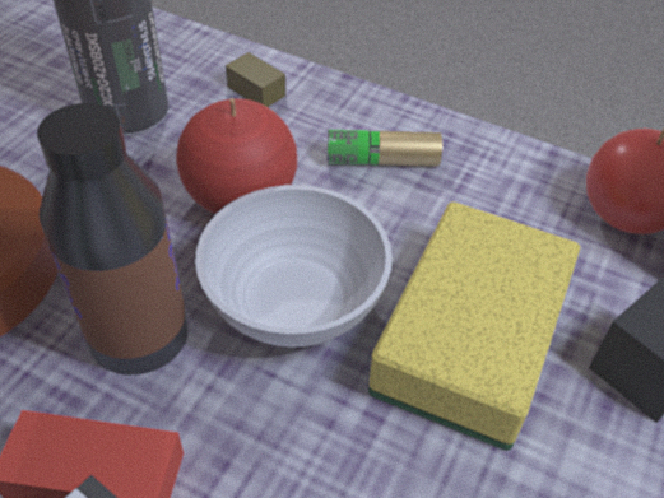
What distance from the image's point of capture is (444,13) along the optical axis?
2116 millimetres

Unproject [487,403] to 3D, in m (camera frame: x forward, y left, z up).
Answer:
(0.329, -0.068, -0.067)

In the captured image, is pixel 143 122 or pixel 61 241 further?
pixel 143 122

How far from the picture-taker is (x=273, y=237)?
16.35 inches

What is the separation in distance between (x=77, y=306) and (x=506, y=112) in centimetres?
162.7

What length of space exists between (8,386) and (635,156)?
341mm

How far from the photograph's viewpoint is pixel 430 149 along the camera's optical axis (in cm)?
46.1

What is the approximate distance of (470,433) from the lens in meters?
0.35

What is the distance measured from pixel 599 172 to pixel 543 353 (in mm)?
129

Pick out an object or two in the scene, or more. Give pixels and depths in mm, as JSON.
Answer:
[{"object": "sponge", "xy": [474, 325], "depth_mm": 354}, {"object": "bottle", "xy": [110, 241], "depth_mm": 303}, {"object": "cube", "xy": [659, 348], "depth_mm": 341}, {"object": "bowl", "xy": [293, 264], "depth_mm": 416}]

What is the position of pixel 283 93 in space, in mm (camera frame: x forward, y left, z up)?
(516, 33, 105)

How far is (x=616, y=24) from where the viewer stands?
2105 mm

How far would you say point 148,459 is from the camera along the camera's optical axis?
32.3cm

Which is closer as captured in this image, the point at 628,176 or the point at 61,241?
the point at 61,241

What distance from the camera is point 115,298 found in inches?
12.89

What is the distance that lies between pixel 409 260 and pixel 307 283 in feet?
0.20

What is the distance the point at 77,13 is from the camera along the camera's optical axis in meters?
0.42
